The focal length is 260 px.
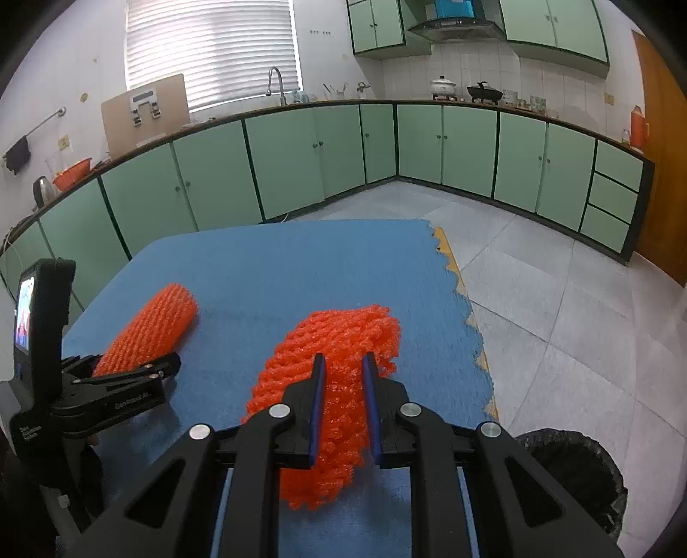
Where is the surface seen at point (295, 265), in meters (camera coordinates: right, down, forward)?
(-0.055, -0.031, 0.296)

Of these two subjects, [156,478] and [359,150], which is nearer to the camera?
[156,478]

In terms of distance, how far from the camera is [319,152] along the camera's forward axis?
64.19 inches

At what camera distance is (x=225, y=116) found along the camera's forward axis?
3.670 feet

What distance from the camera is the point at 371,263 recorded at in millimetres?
279

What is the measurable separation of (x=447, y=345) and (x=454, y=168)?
2.085 meters

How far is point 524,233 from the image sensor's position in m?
1.375

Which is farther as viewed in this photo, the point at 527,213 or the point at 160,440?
the point at 527,213

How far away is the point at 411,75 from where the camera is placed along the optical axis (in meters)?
1.984

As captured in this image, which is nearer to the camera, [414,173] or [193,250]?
[193,250]

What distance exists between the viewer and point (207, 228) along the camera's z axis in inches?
54.02

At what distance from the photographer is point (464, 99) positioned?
1.768 m

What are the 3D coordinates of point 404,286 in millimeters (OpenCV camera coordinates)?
(57, -6, 241)

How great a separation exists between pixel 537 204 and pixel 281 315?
1.963m

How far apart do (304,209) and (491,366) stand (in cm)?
156.6

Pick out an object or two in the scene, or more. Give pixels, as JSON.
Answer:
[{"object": "black-lined trash bin", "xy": [576, 472]}]

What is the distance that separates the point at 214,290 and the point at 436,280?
240 millimetres

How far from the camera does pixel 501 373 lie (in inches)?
27.13
